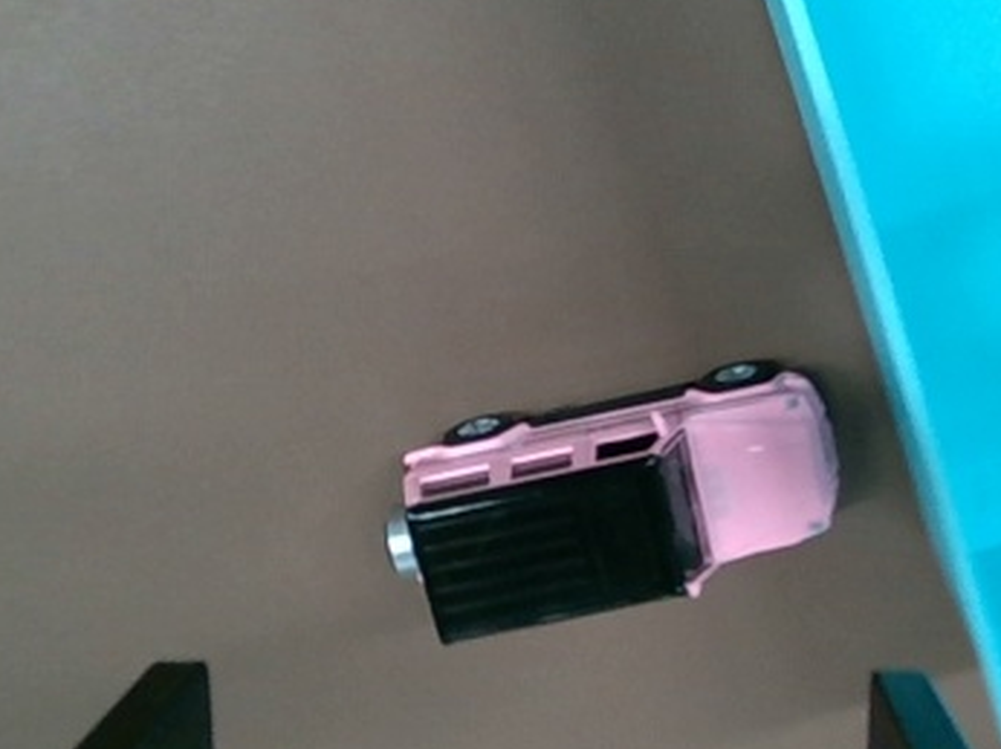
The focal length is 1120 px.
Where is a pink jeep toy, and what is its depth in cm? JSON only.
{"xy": [580, 510], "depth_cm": 30.3}
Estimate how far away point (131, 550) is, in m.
0.36
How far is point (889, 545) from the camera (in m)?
0.36
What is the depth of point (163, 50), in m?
0.32
